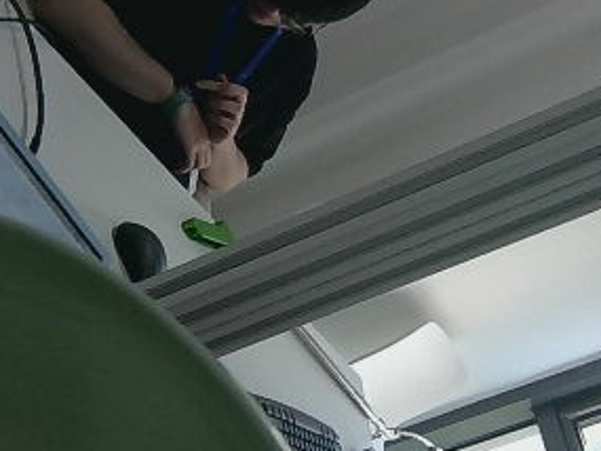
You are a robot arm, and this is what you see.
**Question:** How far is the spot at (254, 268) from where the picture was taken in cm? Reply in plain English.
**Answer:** The spot at (254, 268) sits about 54 cm away.

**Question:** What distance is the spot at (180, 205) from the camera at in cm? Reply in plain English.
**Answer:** Estimated at 148 cm.

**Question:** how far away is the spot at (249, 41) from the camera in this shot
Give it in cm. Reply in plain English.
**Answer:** Depth: 173 cm.

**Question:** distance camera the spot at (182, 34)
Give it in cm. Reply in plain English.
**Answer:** 165 cm.

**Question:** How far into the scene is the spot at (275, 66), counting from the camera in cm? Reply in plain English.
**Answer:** I'd say 179 cm.

